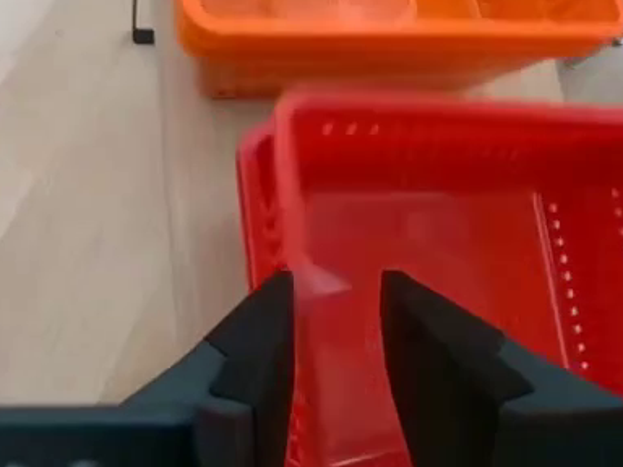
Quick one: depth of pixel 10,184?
11.9 in.
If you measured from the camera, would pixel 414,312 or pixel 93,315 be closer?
Pixel 414,312.
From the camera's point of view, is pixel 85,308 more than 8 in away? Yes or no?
Yes.
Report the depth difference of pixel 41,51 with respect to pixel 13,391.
1.8 in.
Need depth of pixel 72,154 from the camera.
12.5 in.
